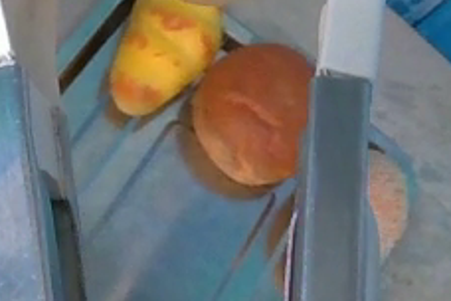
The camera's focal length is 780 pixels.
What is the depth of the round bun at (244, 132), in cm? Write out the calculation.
True span: about 9.4 cm
Opposite edges: (234, 181), (263, 43)
Span in pixels = sqrt((263 - 234)^2 + (181 - 43)^2) = 141 px
Depth = focal length * true span / span in pixels = 780 * 9.4 / 141 = 52.0 cm
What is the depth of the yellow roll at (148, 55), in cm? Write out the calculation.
True span: about 5.7 cm
Opposite edges: (117, 47), (204, 70)
Span in pixels = sqrt((204 - 117)^2 + (70 - 47)^2) = 90 px
Depth = focal length * true span / span in pixels = 780 * 5.7 / 90 = 49.4 cm
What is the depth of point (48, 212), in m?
0.088
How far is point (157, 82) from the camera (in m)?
0.492
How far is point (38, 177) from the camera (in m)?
0.088
